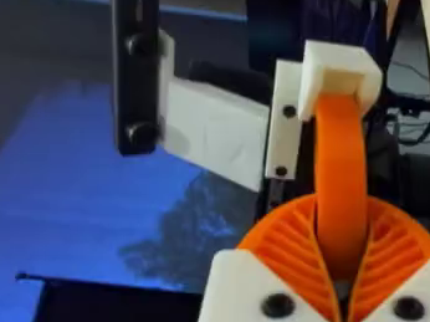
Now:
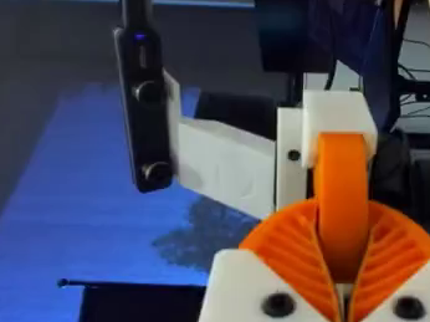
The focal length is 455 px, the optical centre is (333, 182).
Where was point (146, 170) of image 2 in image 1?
[129, 131]
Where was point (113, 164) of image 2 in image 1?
[87, 163]
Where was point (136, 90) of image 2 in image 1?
[129, 42]
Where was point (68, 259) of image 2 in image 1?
[30, 256]
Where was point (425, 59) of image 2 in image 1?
[412, 83]
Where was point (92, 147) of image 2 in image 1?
[67, 143]
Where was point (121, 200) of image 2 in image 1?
[92, 200]
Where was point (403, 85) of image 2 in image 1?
[391, 99]
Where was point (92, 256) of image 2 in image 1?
[55, 256]
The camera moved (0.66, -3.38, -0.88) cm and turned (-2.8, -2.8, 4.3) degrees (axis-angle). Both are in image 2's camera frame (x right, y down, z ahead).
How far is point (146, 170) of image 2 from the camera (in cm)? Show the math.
In image 1: (129, 131)
Lens distortion: small
With the camera's turn undone = (129, 131) rotated by (2.8, 2.8, -4.3) degrees = (150, 124)
Shift in y = 124 − 170 = -46 px
Pixels from centre = 124 − 182 = -58 px
Depth = (focal length × move down − pixels from centre × move ahead) ÷ shift = (455 × (-3.38) − (-58) × (-0.88)) ÷ (-46) = (-1537.9 − 51.04) ÷ (-46) = -1588.94 ÷ (-46) = 34.5 cm
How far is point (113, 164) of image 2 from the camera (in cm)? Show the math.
In image 1: (87, 163)
Lens distortion: small
With the camera's turn undone = (87, 163) rotated by (2.8, 2.8, -4.3) degrees = (113, 159)
Shift in y = 159 − 164 = -5 px, too small to triangulate
Estimated depth ≈ 264.8 cm
